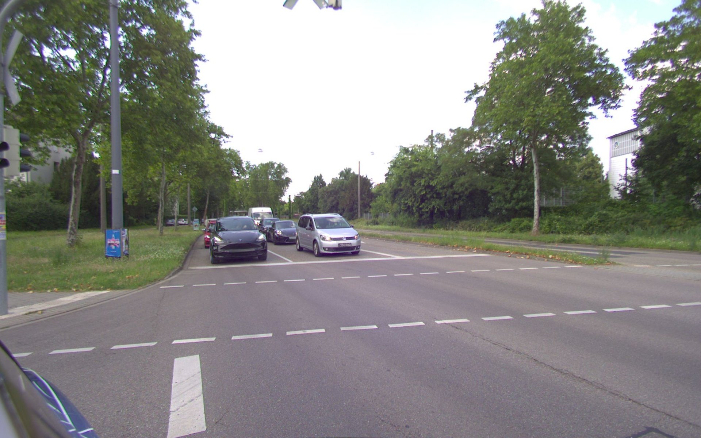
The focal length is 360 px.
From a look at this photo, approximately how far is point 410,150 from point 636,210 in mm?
18991

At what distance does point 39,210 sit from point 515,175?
148ft

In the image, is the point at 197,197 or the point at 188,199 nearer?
the point at 188,199

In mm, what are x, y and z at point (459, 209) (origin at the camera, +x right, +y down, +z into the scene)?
(12299, -858, 39298)

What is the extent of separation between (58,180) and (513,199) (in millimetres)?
50376

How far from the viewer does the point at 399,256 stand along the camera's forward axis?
1362 centimetres

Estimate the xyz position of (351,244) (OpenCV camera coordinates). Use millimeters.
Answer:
(236, 933, 13234)

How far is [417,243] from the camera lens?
717 inches

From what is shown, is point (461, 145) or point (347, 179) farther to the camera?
point (347, 179)

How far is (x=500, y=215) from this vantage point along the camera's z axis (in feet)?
106

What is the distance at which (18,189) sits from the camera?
3929 centimetres

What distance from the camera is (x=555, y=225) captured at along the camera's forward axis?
84.7 feet

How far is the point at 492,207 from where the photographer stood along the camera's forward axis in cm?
3019

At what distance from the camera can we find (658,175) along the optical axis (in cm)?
2490

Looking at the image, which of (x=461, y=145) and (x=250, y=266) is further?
(x=461, y=145)

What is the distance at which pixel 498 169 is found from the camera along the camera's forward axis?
113 feet

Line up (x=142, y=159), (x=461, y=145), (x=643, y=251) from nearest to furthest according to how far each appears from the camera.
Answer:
(x=643, y=251), (x=142, y=159), (x=461, y=145)

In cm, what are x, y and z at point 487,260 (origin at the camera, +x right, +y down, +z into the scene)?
(457, 133, 1169)

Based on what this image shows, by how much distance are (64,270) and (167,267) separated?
2.48 metres

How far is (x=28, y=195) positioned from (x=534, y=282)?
5009cm

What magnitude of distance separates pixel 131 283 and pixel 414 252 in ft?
32.8

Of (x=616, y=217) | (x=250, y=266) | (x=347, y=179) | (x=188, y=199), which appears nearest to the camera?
(x=250, y=266)

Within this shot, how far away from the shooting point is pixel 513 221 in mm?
27941
